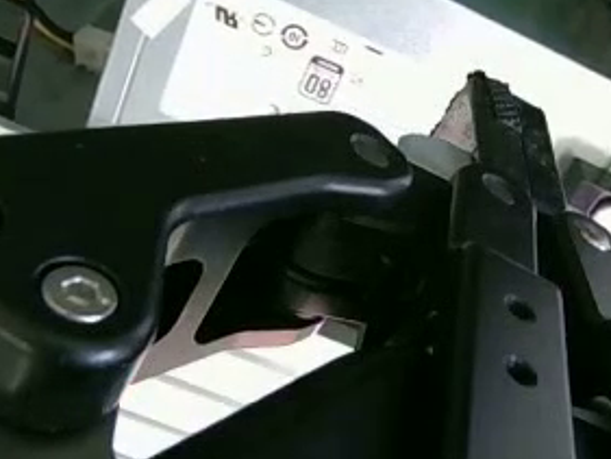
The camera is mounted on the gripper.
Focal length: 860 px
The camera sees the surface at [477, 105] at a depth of 5.7 inches.
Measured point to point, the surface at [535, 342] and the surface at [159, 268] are 1.5 inches apart.
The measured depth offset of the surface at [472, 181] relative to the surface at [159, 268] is 1.4 inches.
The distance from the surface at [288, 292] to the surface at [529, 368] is 1.6 inches.
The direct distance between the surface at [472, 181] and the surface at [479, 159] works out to 0.4 inches.
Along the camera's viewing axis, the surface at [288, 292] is 4.5 inches out.
